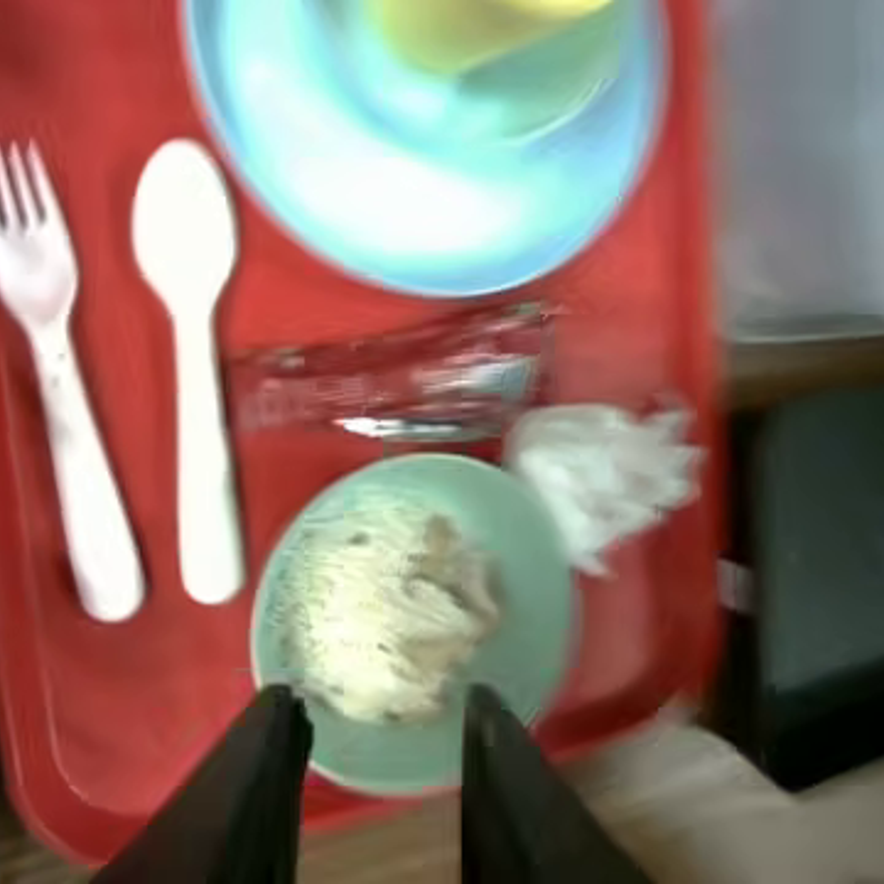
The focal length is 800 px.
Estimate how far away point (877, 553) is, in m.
0.42
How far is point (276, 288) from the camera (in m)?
0.29
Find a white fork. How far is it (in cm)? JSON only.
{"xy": [20, 209], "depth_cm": 25.7}
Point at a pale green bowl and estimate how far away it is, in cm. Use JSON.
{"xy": [386, 759], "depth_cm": 28.7}
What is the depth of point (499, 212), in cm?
31.5
